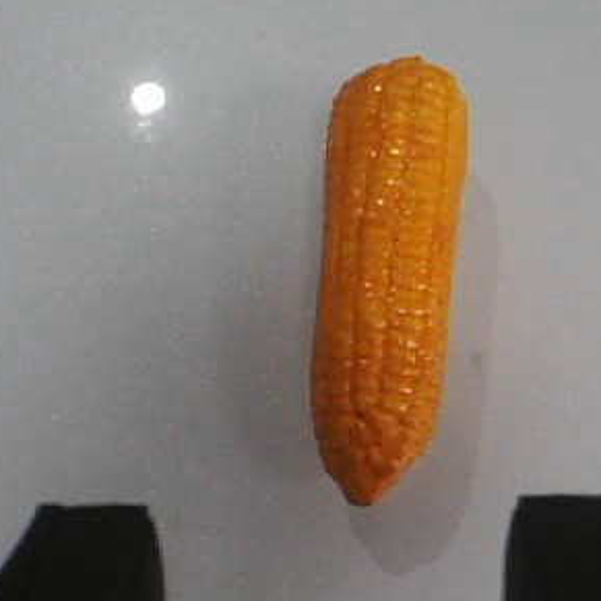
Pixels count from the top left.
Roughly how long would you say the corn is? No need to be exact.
136 mm
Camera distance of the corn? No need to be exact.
299 mm
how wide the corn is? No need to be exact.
38 mm
